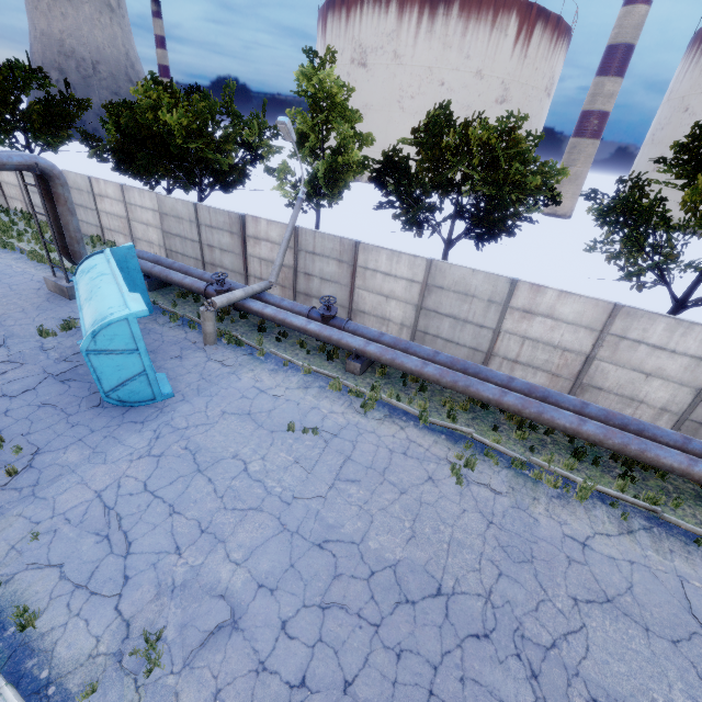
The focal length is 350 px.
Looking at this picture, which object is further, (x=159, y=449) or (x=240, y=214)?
(x=240, y=214)

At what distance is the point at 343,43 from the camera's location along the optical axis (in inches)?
2685

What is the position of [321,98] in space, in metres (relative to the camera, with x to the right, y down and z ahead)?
(-1.55, -13.51, 18.75)

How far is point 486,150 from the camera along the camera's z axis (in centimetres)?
1404

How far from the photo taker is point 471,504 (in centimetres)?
822

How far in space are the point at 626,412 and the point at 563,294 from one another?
4447mm

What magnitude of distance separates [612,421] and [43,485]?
14.0 metres

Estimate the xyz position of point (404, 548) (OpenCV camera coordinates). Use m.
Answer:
(1.08, 4.01, 7.12)

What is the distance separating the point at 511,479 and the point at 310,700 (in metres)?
6.36

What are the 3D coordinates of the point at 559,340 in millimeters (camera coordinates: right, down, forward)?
(6814, -340, 11445)

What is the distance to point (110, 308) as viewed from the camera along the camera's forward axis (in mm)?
9008

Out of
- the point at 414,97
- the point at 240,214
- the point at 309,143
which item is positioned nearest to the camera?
the point at 240,214

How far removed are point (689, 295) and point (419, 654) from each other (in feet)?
44.6

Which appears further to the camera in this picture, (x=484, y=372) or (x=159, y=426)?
(x=484, y=372)

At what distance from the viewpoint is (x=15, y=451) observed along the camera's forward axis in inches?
313

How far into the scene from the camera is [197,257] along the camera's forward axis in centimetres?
1817

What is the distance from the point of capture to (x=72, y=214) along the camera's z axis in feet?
45.9

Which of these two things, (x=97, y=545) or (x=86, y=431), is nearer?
(x=97, y=545)

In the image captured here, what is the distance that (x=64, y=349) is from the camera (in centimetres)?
1167

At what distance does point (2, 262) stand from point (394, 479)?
21693 millimetres

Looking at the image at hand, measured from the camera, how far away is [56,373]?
10461 mm

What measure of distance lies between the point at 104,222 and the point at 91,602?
72.0 feet

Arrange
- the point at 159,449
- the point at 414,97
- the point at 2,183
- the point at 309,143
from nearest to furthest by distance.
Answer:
the point at 159,449, the point at 309,143, the point at 2,183, the point at 414,97
